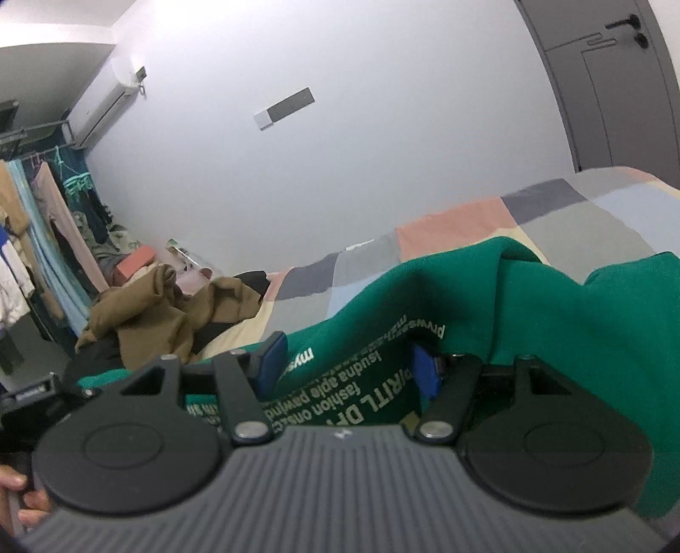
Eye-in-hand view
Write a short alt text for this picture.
A black gripper in front of green cloth on a bed, in a room with pale walls.

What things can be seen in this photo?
A black gripper, green fabric with white lettering, a bed with a multicoloured cover, a brown garment, hanging clothes, an air conditioner, a grey door and part of a hand.

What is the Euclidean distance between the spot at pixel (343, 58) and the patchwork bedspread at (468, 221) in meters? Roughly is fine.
About 1.3 m

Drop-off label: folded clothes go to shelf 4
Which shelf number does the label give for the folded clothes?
Shelf 4

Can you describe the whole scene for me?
The view is tilted and shows a bedroom, with a black gripper close to the camera and green printed fabric just beyond it. Behind that is a bed with a cover of coloured squares, and clothes hang on a rack at the left. A grey door is at the upper right, and an air conditioner is mounted high on the wall at the left.

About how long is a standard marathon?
A standard marathon is about 42.2 kilometres long.

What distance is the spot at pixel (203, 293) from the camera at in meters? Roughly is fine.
About 0.7 m

